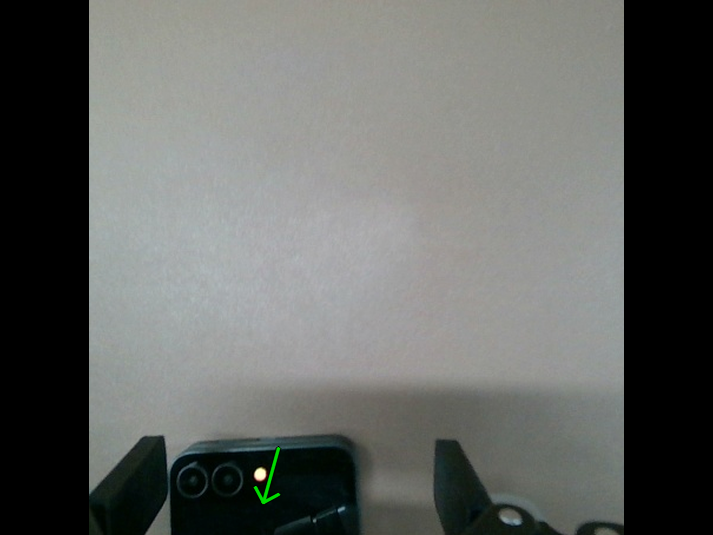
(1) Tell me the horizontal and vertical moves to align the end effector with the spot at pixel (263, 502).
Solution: Left: 1.6 centimeters, down: 2.3 centimeters.
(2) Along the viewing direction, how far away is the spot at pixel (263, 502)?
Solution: Around 17.0 centimeters.
